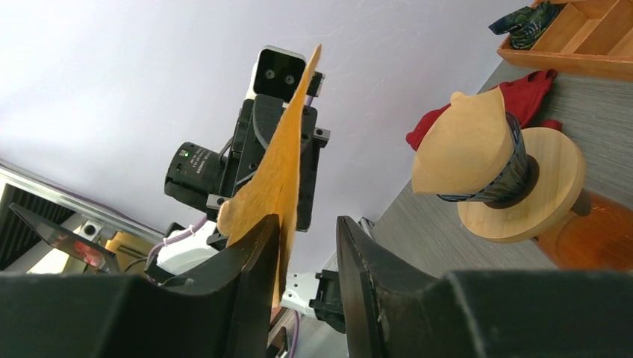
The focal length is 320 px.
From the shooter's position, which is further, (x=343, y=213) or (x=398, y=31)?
(x=343, y=213)

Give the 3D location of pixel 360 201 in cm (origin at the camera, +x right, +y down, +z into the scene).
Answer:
(12.3, 4.6, 82.3)

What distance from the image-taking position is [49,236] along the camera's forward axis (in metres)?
0.742

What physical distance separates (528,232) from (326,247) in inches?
24.97

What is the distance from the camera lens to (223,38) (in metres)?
0.655

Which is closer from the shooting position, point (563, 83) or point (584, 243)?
point (584, 243)

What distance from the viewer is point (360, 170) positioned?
31.06 inches

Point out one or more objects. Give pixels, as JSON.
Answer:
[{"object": "filter", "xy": [278, 175]}]

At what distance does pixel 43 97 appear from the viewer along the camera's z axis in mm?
684

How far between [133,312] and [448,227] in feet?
1.914

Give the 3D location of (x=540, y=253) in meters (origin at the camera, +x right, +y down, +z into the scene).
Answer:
(0.279, 0.087, 0.392)

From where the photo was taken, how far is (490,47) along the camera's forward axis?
688mm

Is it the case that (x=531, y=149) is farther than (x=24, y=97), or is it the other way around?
(x=24, y=97)

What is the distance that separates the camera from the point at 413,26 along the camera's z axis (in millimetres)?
664

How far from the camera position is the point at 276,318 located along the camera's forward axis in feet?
3.312

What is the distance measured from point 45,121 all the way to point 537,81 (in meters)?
0.963

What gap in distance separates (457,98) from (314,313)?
15.21 inches

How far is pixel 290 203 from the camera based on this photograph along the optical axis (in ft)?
0.464
